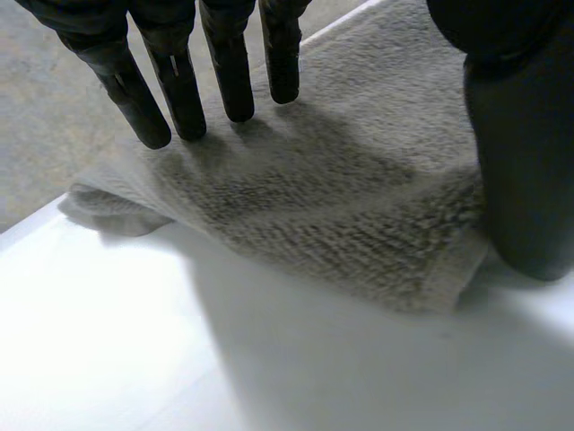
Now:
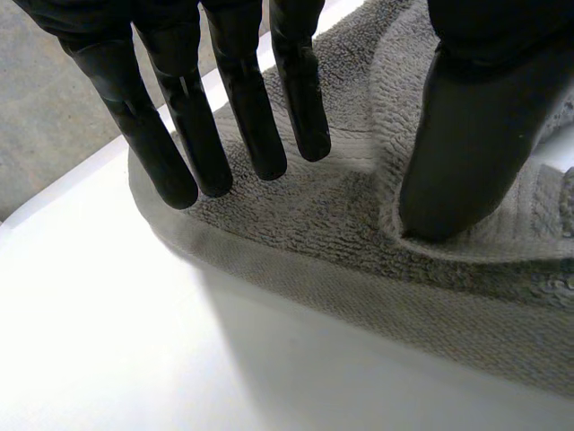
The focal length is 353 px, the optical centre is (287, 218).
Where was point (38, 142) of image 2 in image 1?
out of view
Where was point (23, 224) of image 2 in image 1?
out of view
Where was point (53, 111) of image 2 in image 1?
[10, 153]
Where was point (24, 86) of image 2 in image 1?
out of view
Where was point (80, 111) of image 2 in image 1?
[41, 153]
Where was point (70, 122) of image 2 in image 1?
[29, 165]
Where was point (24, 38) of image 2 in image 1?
out of view
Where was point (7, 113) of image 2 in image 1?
out of view
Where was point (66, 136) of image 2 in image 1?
[25, 180]
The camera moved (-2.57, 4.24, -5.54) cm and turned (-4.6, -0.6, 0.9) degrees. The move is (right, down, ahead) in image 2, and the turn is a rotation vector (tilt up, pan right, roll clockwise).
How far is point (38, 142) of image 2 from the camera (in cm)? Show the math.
Same point in image 1: out of view, so can't triangulate
Depth by eye ~ 57.1 cm
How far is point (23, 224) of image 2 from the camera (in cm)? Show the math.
Same point in image 1: out of view, so can't triangulate
Depth by eye ~ 47.9 cm
